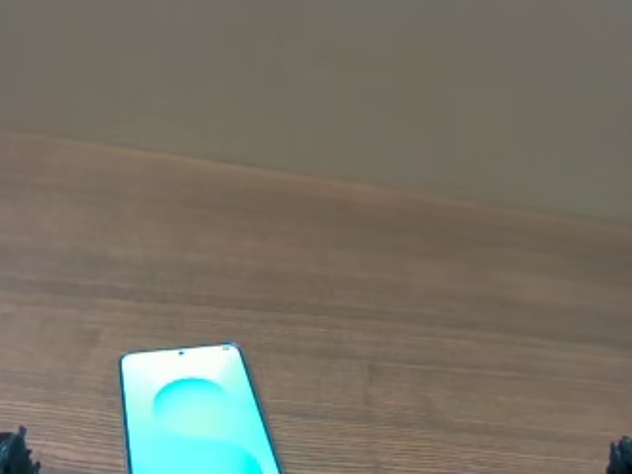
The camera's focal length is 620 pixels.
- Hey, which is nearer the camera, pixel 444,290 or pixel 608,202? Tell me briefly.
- Depth-wise, of pixel 444,290 and pixel 608,202, the nearer is pixel 444,290.
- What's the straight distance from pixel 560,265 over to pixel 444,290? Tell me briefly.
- Pixel 560,265 and pixel 444,290 sit about 14.1 centimeters from each other.
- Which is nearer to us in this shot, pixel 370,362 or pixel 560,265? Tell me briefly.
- The nearer to the camera, of pixel 370,362 and pixel 560,265, is pixel 370,362.
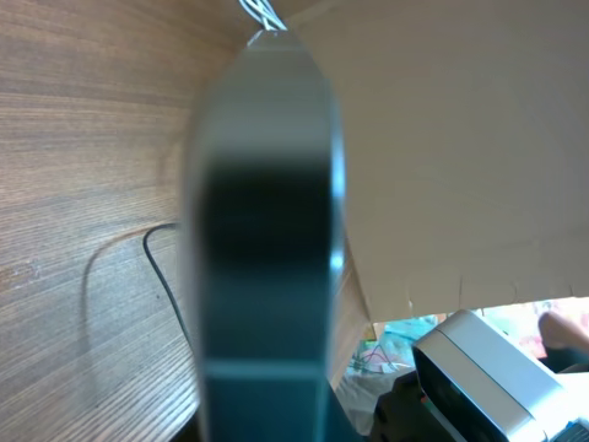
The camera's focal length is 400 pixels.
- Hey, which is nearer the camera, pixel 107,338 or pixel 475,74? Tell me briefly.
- Depth-wise, of pixel 107,338 and pixel 475,74, the nearer is pixel 107,338.
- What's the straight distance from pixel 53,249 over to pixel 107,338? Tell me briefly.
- Pixel 53,249 and pixel 107,338 sit about 9.4 centimeters from each other.
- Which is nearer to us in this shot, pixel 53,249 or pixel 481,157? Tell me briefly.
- The nearer to the camera, of pixel 53,249 and pixel 481,157, is pixel 53,249.
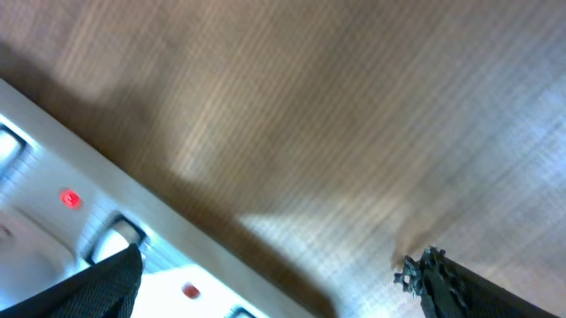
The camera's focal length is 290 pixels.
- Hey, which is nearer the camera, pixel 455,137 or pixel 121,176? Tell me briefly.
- Depth-wise, of pixel 455,137 and pixel 121,176, the nearer is pixel 455,137.
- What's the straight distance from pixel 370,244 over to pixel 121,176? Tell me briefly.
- Pixel 370,244 and pixel 121,176 sit about 10.0 centimeters from each other.
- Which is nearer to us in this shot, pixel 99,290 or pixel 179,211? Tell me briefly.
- The nearer to the camera, of pixel 99,290 and pixel 179,211, is pixel 99,290.
